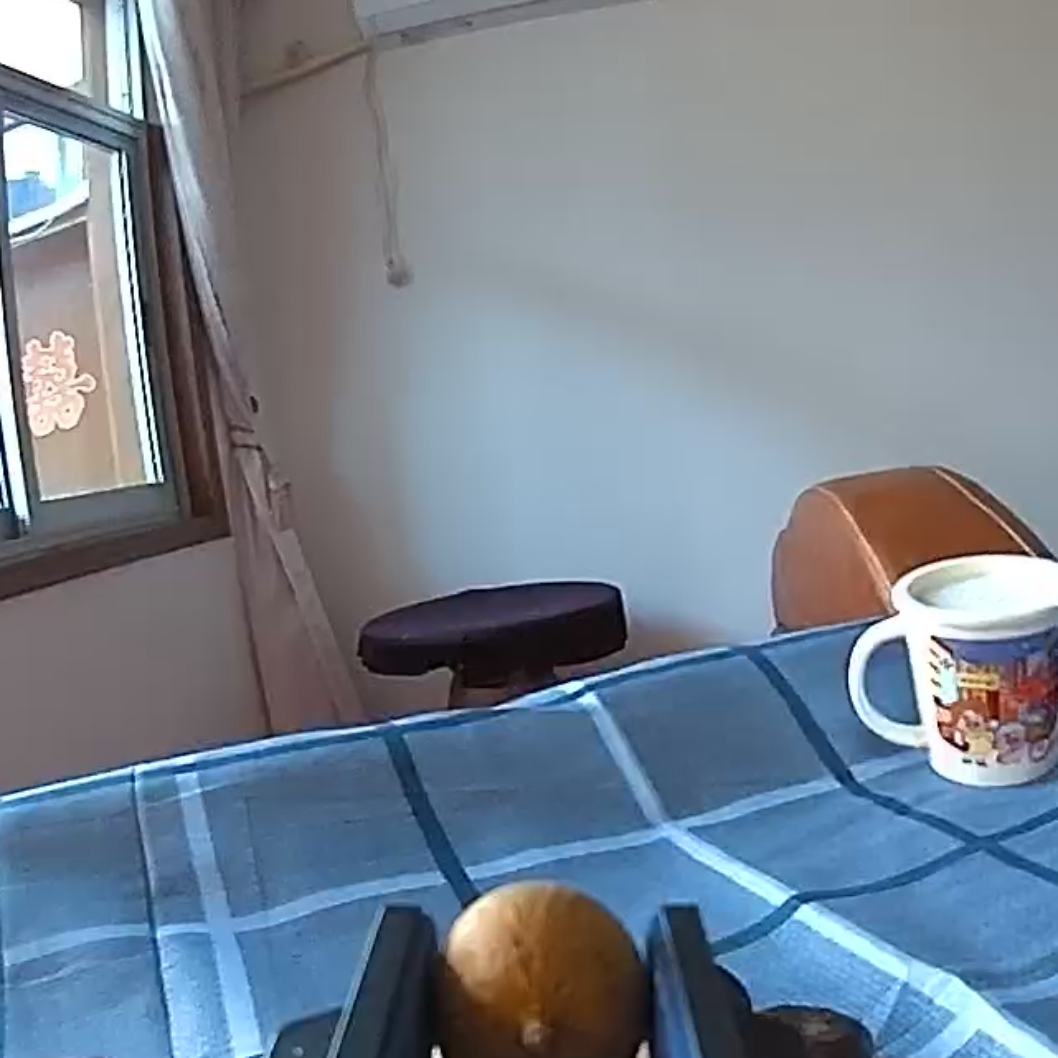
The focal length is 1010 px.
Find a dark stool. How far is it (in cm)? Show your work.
Location: (505, 642)
Endpoints: (361, 659), (626, 630)
Span in the image = √((626 - 361)² + (659 - 630)²) = 267 px
True span ≈ 58.5 cm
Distance from the camera = focal length × true span / span in the image = 1010 × 58.5 / 267 = 221.3 cm
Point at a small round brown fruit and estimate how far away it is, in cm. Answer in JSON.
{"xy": [543, 992], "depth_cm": 10.4}
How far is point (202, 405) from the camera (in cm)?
233.3
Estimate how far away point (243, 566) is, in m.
2.46
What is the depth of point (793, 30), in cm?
218.0
